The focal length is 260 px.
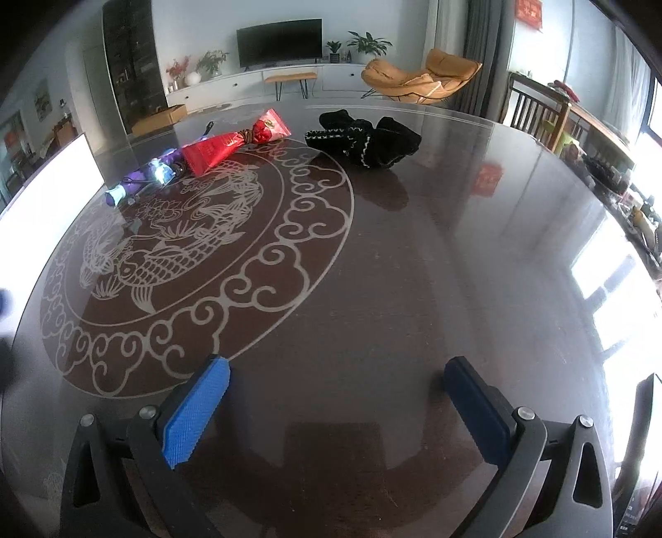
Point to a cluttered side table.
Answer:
(615, 161)

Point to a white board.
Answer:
(46, 194)

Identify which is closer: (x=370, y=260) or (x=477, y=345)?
(x=477, y=345)

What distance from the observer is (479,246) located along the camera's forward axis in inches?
6.42

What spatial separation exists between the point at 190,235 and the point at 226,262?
4.9 cm

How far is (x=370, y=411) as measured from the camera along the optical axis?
0.103 meters

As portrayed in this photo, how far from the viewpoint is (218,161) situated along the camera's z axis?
9.06 inches

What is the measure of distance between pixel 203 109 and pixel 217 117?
103.32 inches

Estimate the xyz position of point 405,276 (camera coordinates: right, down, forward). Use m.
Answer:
(0.041, -0.005, 0.146)

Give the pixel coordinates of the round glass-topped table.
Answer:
(414, 248)

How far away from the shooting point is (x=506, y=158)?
0.272m

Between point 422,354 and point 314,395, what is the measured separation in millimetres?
56

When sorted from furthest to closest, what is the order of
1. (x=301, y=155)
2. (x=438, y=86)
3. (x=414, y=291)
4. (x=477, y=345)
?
1. (x=438, y=86)
2. (x=301, y=155)
3. (x=414, y=291)
4. (x=477, y=345)

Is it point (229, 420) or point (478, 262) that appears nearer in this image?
point (229, 420)

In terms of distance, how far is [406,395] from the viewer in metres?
0.106

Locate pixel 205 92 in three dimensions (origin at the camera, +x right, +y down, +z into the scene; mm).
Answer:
(-1387, -2061, 1890)

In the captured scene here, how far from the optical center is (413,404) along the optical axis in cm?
10.4

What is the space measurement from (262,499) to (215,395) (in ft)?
0.169

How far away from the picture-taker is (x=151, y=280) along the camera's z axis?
144 millimetres

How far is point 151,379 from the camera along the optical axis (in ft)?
0.346

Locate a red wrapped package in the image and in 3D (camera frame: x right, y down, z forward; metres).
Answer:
[232,142], at (-0.112, -0.154, 0.230)
